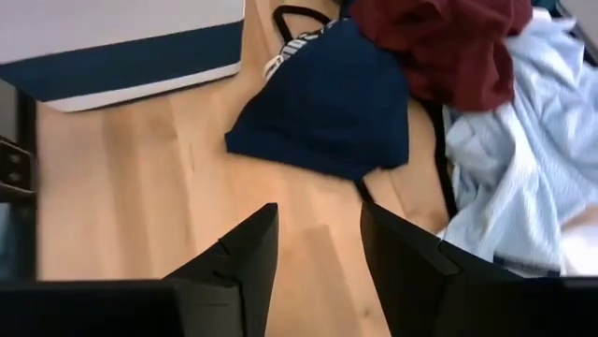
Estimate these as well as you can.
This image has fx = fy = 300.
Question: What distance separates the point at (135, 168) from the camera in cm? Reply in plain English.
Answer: Its depth is about 32.1cm.

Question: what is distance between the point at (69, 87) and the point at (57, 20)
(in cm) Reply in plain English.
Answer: I'd say 8.7cm.

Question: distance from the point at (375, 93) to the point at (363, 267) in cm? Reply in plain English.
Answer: My estimate is 18.5cm.

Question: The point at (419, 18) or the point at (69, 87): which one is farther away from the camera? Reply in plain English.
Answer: The farther one is the point at (419, 18).

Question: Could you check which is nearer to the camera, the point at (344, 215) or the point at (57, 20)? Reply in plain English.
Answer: The point at (57, 20) is the nearer one.

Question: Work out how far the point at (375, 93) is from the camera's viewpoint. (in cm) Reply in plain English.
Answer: 33.2cm or so.

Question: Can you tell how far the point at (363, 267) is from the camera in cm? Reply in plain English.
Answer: 31.6cm or so.

